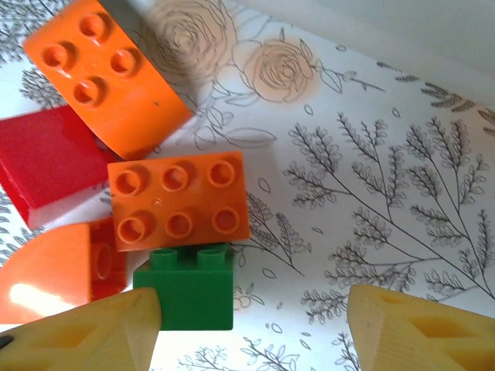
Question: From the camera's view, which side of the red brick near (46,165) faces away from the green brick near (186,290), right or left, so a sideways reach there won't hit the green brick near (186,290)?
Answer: left

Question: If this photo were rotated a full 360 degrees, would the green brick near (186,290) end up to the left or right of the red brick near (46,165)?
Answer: right

